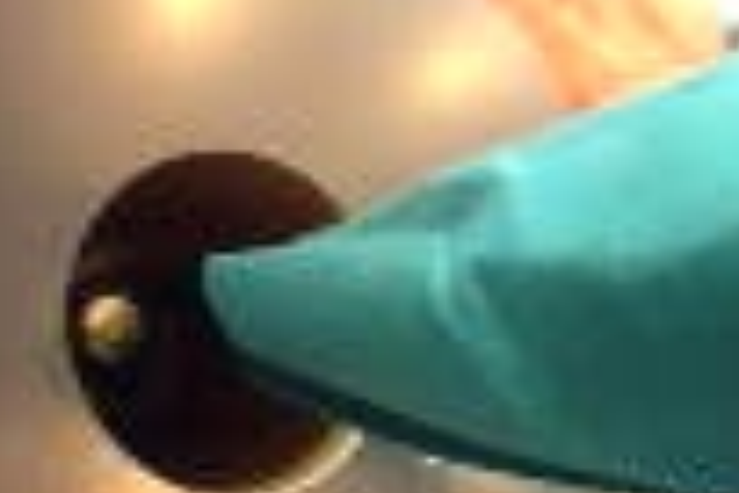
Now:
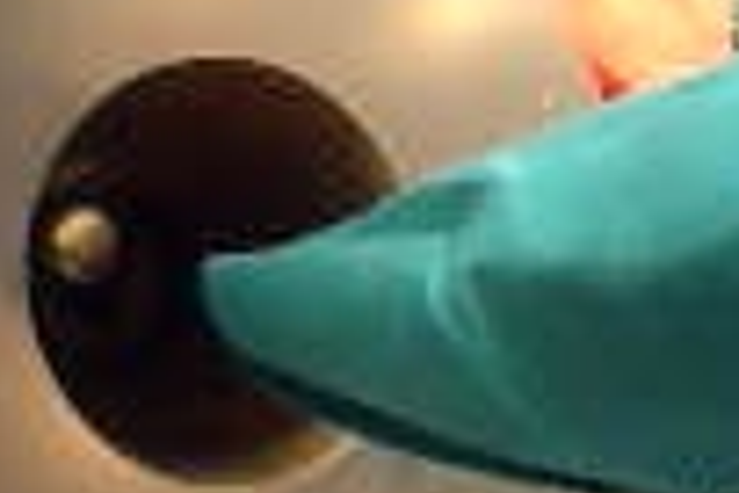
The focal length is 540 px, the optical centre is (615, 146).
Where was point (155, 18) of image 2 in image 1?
[156, 114]
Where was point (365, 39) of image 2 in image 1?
[358, 115]
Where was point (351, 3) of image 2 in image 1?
[340, 83]
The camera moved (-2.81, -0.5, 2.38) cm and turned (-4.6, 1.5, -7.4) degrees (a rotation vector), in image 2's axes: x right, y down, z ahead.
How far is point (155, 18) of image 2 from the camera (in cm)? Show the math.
In image 1: (156, 114)
Lens distortion: too large to triangulate
Depth by eye ≈ 30.8 cm
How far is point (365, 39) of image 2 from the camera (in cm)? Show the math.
In image 1: (358, 115)
Lens distortion: too large to triangulate
Depth by eye ≈ 47.2 cm
